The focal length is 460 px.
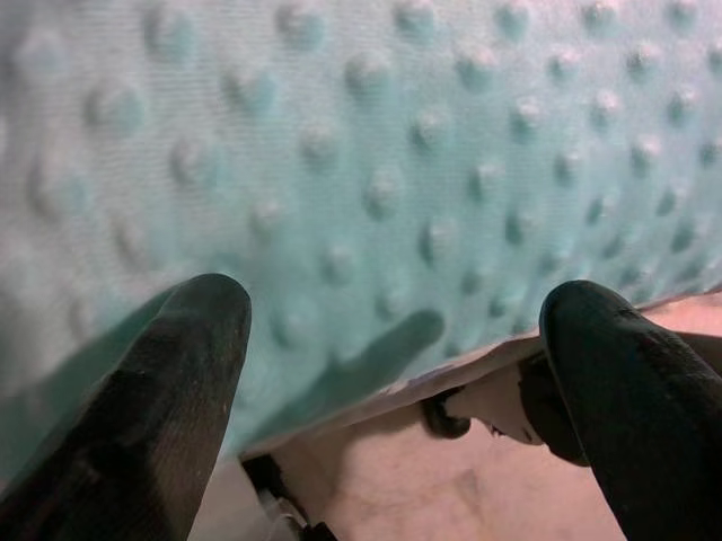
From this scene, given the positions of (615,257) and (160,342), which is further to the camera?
(615,257)

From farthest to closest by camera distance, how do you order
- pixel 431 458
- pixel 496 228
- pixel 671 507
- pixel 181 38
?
pixel 431 458
pixel 496 228
pixel 181 38
pixel 671 507

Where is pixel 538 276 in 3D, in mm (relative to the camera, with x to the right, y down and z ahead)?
(50, 2, 133)

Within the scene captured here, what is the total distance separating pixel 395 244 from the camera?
115mm

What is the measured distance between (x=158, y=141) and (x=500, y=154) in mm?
78

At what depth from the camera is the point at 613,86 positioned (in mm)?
124

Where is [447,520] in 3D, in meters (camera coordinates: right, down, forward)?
(0.127, 0.391, 0.709)

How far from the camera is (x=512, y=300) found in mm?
133

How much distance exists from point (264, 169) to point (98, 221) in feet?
0.113

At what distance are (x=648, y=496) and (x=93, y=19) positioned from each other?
0.420ft

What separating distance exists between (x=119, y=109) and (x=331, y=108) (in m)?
0.042

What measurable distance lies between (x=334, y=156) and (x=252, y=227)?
0.024m

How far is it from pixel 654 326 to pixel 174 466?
0.080m

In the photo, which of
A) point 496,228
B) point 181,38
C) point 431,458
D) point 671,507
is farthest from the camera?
point 431,458

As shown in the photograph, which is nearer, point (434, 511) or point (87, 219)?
point (87, 219)

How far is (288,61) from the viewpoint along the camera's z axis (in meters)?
0.094

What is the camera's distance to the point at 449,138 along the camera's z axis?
0.357ft

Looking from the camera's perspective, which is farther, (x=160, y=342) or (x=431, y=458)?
(x=431, y=458)

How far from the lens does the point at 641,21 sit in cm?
12.5

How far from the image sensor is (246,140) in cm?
9.6

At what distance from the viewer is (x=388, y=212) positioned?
0.364 feet

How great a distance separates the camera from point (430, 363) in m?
0.135

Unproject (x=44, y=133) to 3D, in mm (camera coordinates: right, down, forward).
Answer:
(-61, -26, 87)
